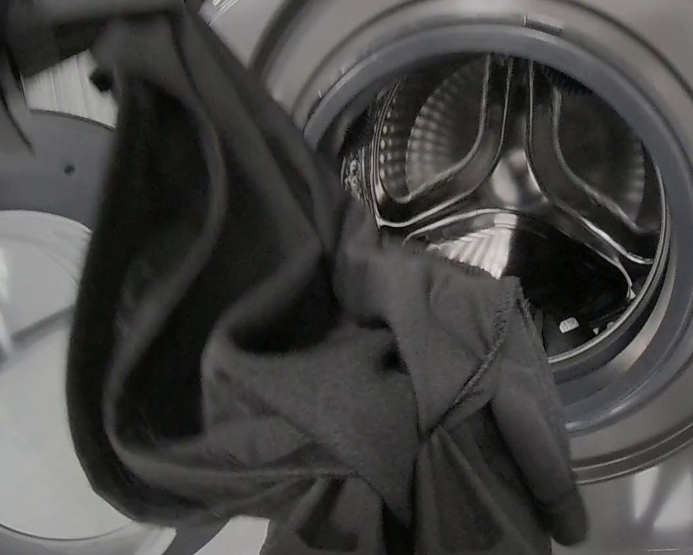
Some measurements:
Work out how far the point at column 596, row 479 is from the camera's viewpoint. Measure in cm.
roughly 23.2 centimeters
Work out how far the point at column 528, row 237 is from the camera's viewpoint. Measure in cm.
roughly 46.9 centimeters
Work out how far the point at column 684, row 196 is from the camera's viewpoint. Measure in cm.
roughly 12.7 centimeters
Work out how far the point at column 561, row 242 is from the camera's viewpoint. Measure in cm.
roughly 43.8 centimeters
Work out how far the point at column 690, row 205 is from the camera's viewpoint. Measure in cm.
roughly 12.7 centimeters
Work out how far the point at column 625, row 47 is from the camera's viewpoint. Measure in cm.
roughly 11.6 centimeters
